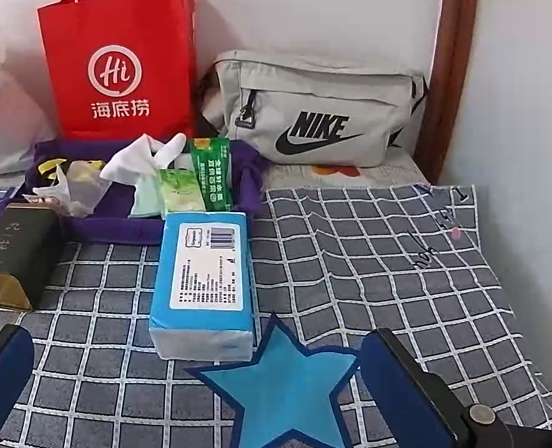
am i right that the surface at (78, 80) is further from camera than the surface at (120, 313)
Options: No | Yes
Yes

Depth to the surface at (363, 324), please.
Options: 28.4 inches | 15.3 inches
15.3 inches

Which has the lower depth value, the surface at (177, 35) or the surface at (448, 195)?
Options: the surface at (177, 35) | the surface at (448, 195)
the surface at (177, 35)

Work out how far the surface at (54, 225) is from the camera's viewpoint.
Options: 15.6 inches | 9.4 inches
15.6 inches

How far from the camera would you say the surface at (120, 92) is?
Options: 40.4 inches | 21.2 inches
21.2 inches

